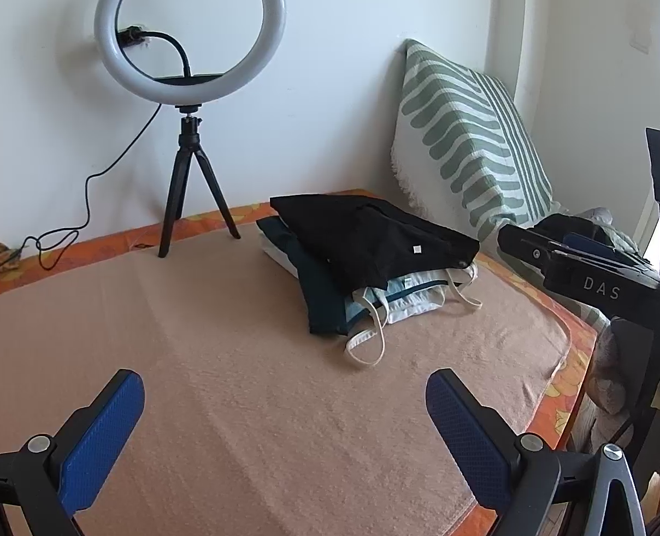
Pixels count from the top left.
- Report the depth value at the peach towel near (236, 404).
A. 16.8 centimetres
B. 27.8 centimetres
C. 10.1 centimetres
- B. 27.8 centimetres
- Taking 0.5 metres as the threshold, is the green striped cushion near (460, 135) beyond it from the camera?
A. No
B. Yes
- B. Yes
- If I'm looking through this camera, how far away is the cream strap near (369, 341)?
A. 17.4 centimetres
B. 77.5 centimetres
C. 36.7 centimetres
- C. 36.7 centimetres
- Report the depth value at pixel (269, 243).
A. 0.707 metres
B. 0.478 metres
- B. 0.478 metres
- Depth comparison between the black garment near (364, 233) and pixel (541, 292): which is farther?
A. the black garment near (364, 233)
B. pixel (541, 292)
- B. pixel (541, 292)
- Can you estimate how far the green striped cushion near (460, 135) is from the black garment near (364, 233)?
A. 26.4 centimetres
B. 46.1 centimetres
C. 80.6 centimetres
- B. 46.1 centimetres
